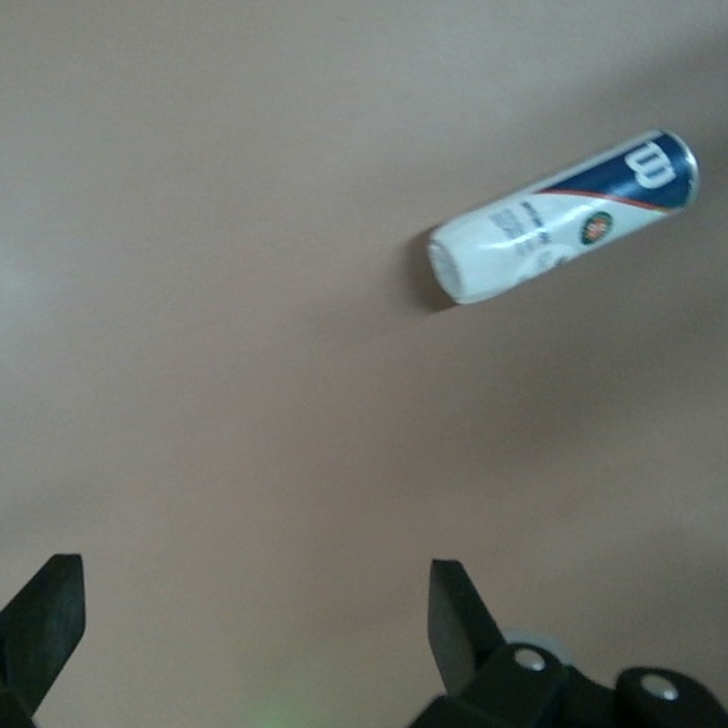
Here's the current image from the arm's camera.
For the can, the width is 3 inches.
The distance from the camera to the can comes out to 19 inches.
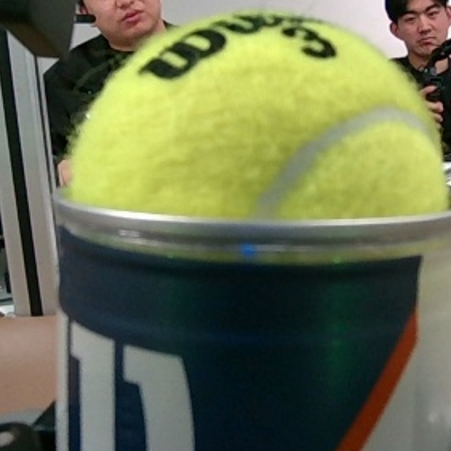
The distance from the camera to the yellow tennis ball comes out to 3 inches.
